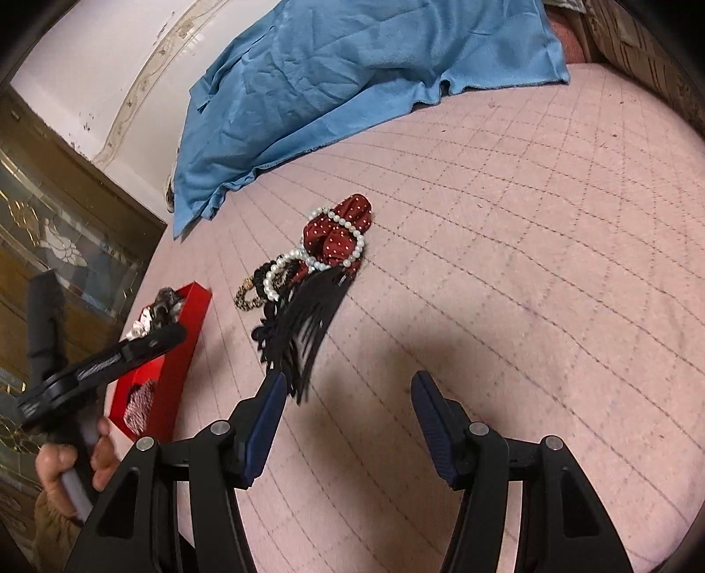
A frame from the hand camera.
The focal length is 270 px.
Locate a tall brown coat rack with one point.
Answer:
No tall brown coat rack in this image
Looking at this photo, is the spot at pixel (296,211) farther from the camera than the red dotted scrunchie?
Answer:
Yes
